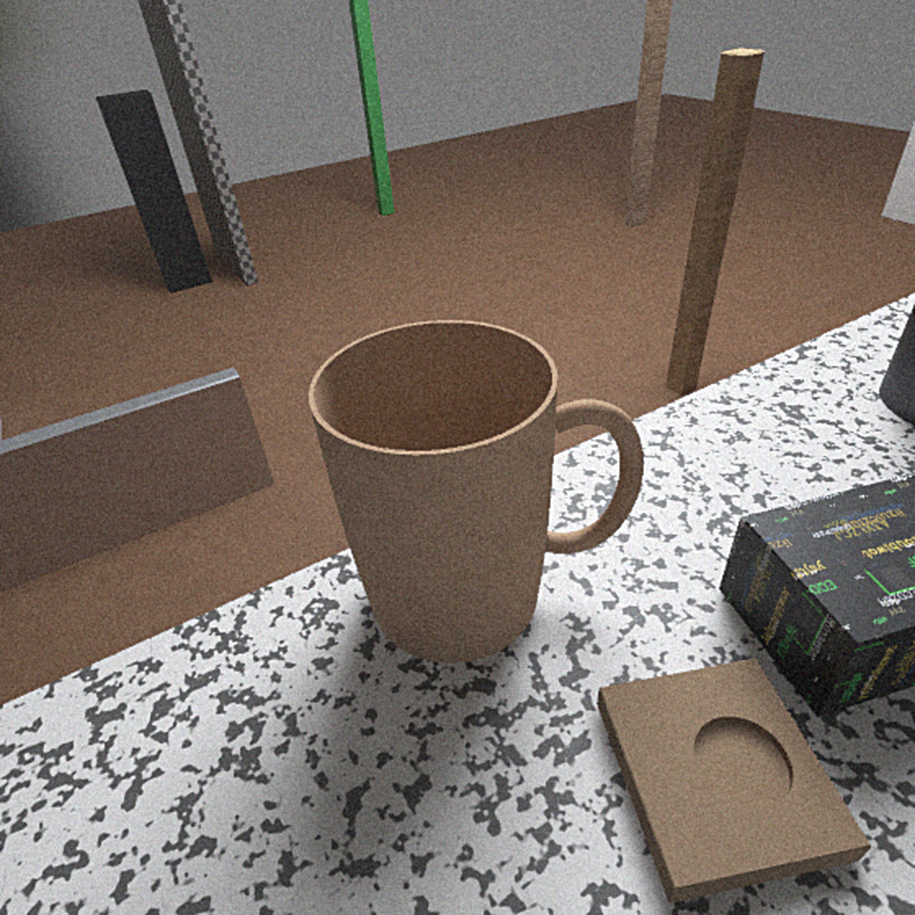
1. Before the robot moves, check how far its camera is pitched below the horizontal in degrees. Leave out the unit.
39
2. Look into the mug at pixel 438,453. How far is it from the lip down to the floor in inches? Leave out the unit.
4.7
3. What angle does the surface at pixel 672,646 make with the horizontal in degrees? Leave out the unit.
0
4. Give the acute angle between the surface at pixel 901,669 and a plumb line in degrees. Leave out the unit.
0
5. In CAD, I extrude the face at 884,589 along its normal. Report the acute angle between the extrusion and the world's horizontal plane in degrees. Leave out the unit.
90
